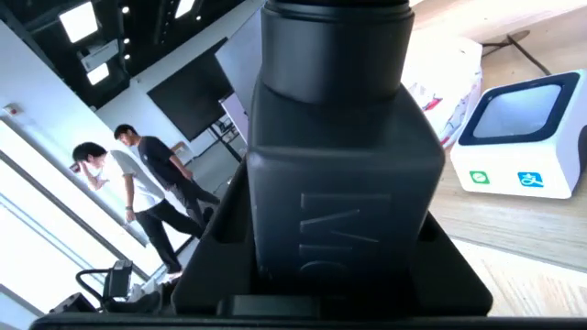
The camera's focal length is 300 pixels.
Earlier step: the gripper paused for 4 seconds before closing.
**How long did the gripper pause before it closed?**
The gripper paused for 4 seconds.

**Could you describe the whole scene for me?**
The view is tilted, with a dark, squarish bottle-like object filling the middle and a white box with a dark-framed panel and green and blue icons on a light wooden surface at the right. On the left, two people with dark hair stand in a bright room with white walls and a black ceiling with lights. A large dark screen is visible behind them.

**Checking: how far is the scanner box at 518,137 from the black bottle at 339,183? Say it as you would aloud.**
Thirty centimetres.

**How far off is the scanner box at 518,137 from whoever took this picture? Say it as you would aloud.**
Twenty-eight centimetres.

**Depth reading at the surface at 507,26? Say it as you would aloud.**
Sixty centimetres.

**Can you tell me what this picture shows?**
A black bottle-like object with raised lettering is seen close up at the gripper, with a white scanner-like box to the right and two people standing in the background.

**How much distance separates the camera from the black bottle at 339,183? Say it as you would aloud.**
Six centimetres.

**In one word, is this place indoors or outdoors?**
Indoors

